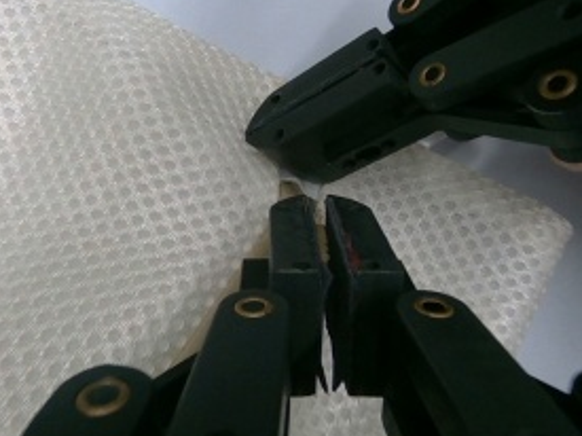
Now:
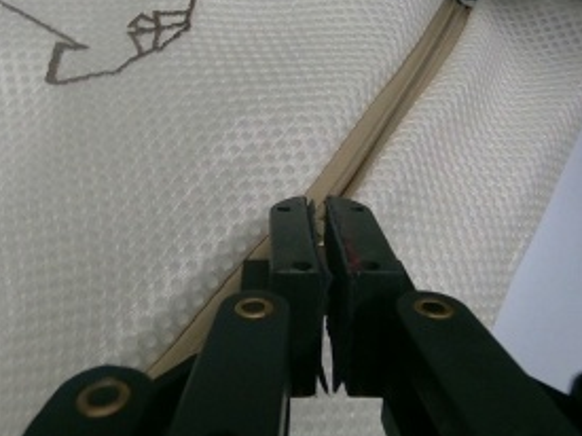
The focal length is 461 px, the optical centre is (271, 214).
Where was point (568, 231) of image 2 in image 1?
out of view
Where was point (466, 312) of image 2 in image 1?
on the gripper
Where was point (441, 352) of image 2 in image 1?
on the gripper
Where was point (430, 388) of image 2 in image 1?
on the gripper
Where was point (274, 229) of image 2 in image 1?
on the gripper
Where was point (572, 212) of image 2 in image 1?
out of view
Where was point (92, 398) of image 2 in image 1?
on the gripper
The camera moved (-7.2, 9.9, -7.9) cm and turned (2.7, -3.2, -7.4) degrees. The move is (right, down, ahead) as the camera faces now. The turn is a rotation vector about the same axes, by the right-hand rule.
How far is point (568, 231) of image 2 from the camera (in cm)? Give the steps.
Same point in image 1: out of view, so can't triangulate
Depth ≈ 18.1 cm
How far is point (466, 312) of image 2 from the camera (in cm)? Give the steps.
Same point in image 1: it moves with the camera, so can't triangulate
Depth ≈ 6.9 cm
